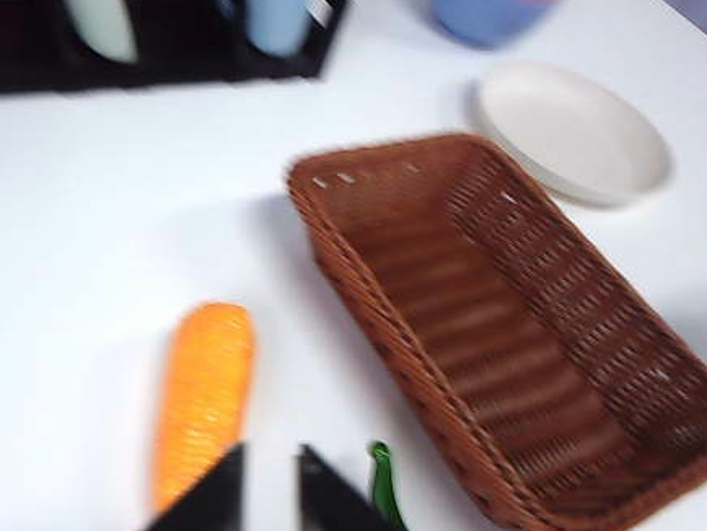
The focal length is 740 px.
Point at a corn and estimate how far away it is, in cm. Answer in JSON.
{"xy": [202, 401], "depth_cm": 37.2}
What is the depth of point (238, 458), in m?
0.14
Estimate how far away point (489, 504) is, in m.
0.39
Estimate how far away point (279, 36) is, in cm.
61.0
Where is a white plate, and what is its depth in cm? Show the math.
Position in the image: (569, 127)
Opposite edges: (490, 68), (647, 193)
Size in the image = √((647 - 490)² + (193 - 68)²) = 201 px
True size ≈ 19.3 cm
Distance from the camera = focal length · true size / size in the image = 740 · 19.3 / 201 = 71.1 cm
